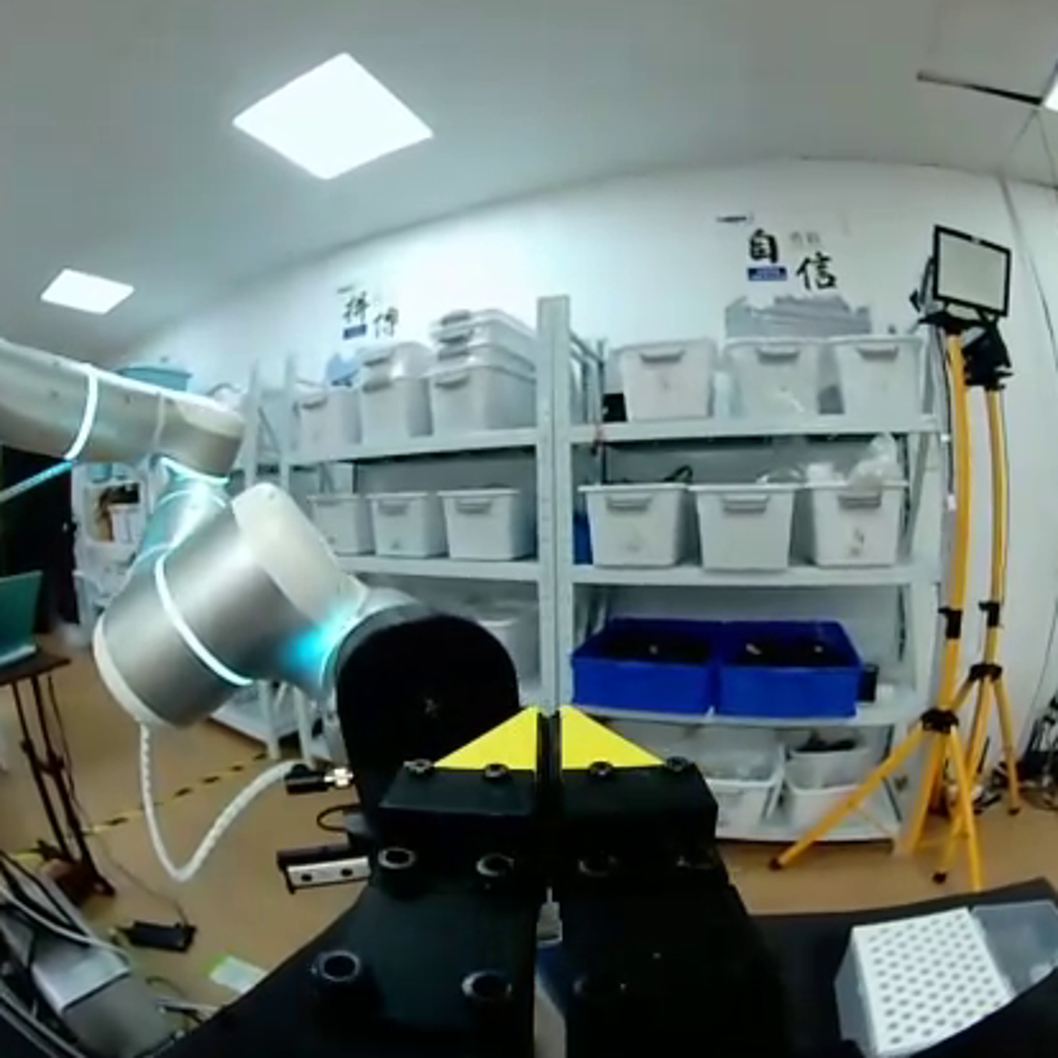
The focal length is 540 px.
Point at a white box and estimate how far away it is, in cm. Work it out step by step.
Location: (486, 520)
Endpoints: (488, 489), (488, 558)
Size in the image = 558 - 489 = 69 px
Physical size ≈ 22.8 cm
Depth = focal length × physical size / size in the image = 540 × 22.8 / 69 = 178.4 cm
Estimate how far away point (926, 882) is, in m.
1.03
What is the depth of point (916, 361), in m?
1.24
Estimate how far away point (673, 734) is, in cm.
175.9
